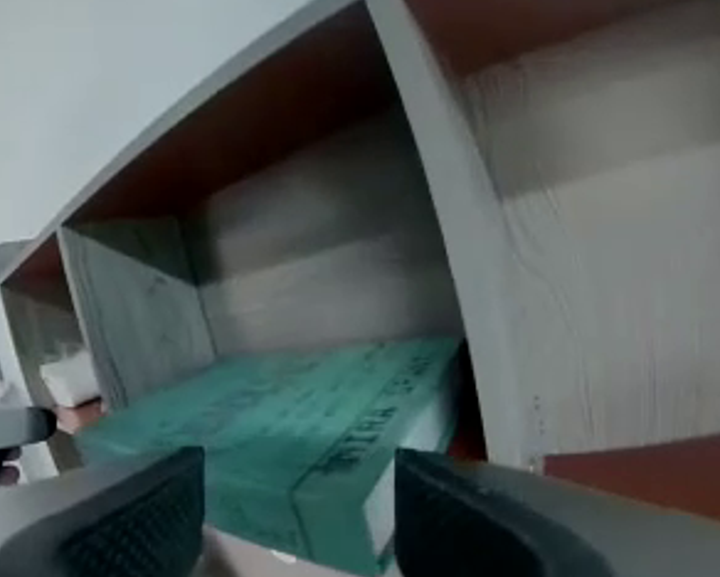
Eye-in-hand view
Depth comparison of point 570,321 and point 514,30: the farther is point 570,321.
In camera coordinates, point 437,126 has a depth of 11.7 cm.
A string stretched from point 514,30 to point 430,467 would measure 20.9 cm.
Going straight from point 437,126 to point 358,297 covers 18.7 cm.
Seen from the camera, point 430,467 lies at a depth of 9.1 cm.
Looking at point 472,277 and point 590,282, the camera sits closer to point 472,277.
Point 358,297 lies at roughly 29.2 cm from the camera.
